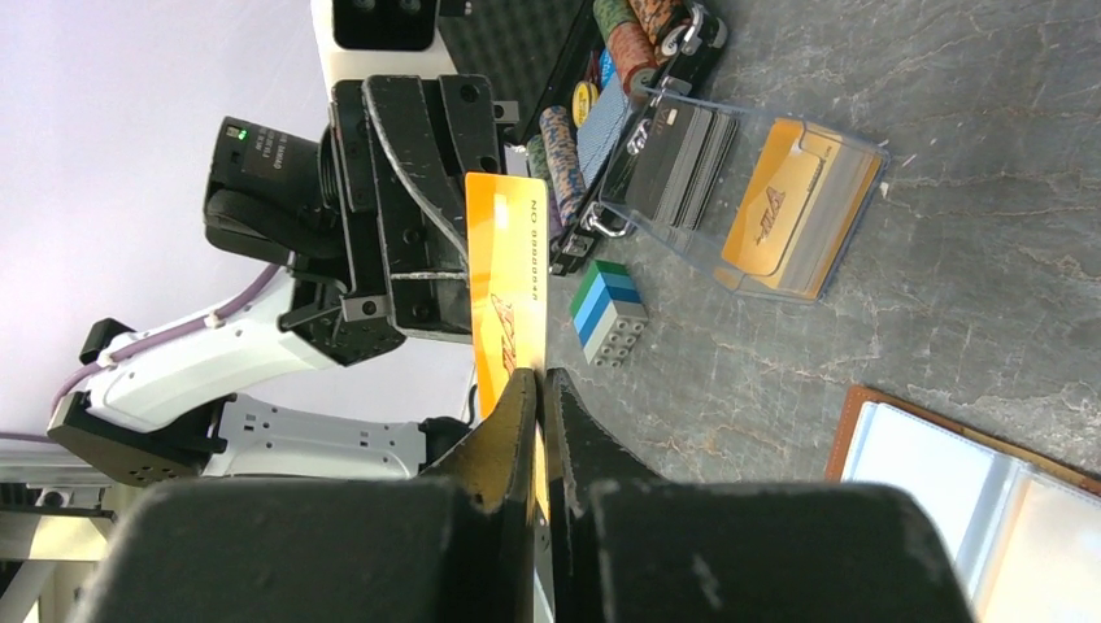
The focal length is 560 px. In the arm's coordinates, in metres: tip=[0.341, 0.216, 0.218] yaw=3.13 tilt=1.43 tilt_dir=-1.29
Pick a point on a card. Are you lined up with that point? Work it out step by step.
Card: at (503, 279)
Going straight down, the gripper lands at: (994, 430)
Gap right in the picture: about 0.011 m, ignoring height (the point only appears left of the landing spot because of the viewpoint)
Gap up in the picture: about 0.021 m
Picture right, in the arm's axes = (cos(yaw), sin(yaw)) = (cos(3.13), sin(3.13)) = (-1.000, 0.012)
Picture up, in the arm's axes = (-sin(yaw), cos(yaw)) = (-0.012, -1.000)
Move = gap right * picture right + gap up * picture up = 0.011 * (-1.000, 0.012) + 0.021 * (-0.012, -1.000) = (-0.011, -0.021) m
Goal = tip + move = (0.341, 0.216) + (-0.011, -0.021) = (0.330, 0.195) m
Length of the move = sqrt((-0.011)^2 + (-0.021)^2) = 0.024 m
Lined up (within 0.02 m)? 0.024 >= 0.02, so no
